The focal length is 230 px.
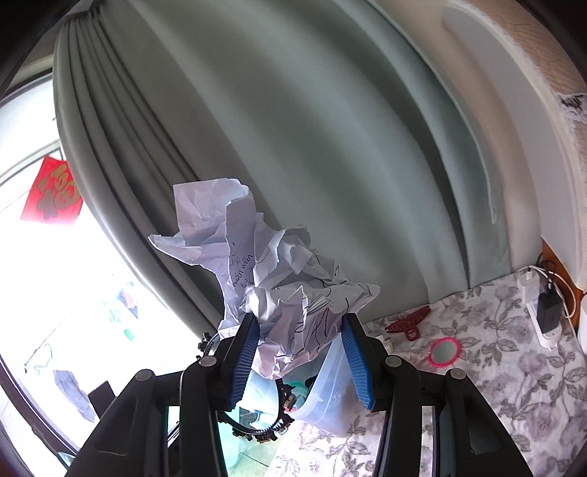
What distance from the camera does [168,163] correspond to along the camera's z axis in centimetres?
43.9

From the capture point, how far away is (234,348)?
0.088 metres

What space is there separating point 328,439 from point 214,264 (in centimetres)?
42.3

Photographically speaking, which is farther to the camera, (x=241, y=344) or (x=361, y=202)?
(x=361, y=202)

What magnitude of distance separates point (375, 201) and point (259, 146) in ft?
0.798

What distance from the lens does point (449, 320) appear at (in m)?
0.388

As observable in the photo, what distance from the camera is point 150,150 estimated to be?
0.407 metres

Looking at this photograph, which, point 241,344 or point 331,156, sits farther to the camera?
point 331,156

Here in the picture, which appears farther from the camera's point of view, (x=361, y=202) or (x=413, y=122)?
(x=361, y=202)

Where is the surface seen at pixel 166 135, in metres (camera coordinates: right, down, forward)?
(-0.304, -0.278, 0.421)

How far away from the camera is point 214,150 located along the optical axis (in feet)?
1.413

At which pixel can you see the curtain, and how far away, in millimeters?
[294, 128], 366 millimeters

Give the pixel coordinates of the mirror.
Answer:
[445, 351]

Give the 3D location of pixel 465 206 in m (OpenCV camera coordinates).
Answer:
(0.305, -0.082, 0.313)

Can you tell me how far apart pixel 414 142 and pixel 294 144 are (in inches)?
8.42

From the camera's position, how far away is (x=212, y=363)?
0.076 meters

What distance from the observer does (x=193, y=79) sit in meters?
0.341

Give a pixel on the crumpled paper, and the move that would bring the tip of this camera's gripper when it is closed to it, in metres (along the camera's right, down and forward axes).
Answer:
(279,290), offset (-0.009, -0.017, -0.012)

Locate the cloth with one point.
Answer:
[514, 352]

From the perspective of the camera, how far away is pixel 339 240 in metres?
0.458

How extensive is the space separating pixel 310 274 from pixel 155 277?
0.406m
